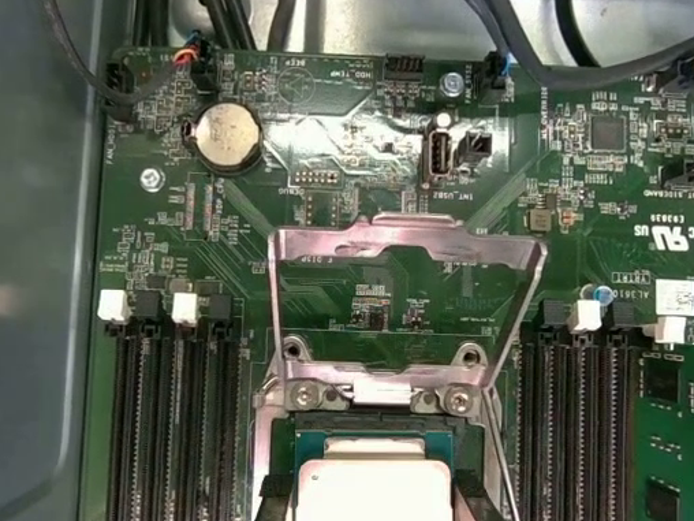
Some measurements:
Looking through the camera, the cpu cover located at (452, 244) is about 17.2 cm away.
The real-world distance between the green motherboard located at (317, 145) and the cpu cover located at (452, 244) is approximately 5.3 cm.
From the viewpoint of this photo, the green motherboard located at (317, 145) is 17.4 cm away.
The camera is separated from point (648, 48) by 19.5 cm.
